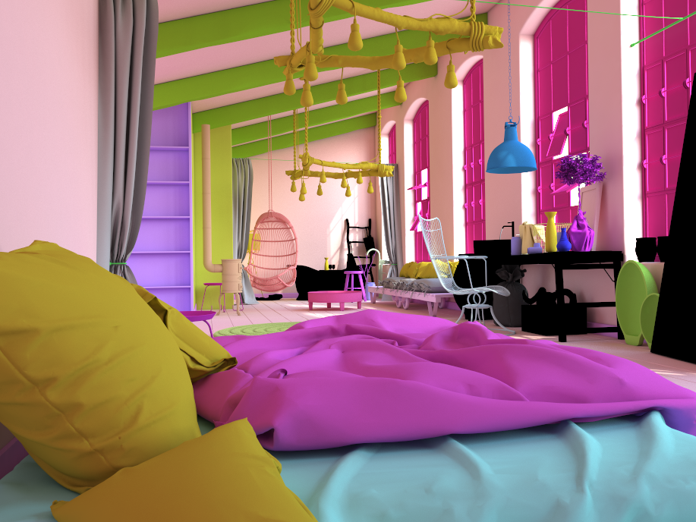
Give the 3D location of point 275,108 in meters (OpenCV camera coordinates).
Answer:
(-1.14, -2.40, 10.56)

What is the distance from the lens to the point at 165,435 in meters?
1.55

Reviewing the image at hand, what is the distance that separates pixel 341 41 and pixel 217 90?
1697 millimetres

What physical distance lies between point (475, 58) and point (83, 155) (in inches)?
282

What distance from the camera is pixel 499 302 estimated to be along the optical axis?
759 centimetres

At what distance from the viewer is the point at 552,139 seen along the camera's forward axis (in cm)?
788

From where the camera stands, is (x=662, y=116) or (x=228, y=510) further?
(x=662, y=116)

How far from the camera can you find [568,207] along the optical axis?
24.8 feet

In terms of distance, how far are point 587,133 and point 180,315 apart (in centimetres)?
594

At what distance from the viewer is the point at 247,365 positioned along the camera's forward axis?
7.42ft

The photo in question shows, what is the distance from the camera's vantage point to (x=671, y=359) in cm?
491

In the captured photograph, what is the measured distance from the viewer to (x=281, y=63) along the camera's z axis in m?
5.72

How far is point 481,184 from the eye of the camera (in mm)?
9939

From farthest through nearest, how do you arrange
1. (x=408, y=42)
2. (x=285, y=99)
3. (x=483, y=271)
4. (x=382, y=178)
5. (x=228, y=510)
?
(x=382, y=178) → (x=285, y=99) → (x=408, y=42) → (x=483, y=271) → (x=228, y=510)

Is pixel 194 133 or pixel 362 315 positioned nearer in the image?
pixel 362 315

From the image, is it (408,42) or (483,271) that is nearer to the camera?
(483,271)

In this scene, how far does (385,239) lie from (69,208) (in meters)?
10.1

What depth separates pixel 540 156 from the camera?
819cm

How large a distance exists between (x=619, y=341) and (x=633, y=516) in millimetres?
4812

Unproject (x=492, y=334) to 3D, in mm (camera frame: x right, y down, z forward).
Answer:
(524, 266, 2448)

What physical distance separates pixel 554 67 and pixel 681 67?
2226mm

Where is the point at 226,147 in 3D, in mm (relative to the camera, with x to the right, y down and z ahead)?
(-2050, -1916, 11362)

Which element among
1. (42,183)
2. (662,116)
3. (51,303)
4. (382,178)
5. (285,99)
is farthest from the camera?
(382,178)
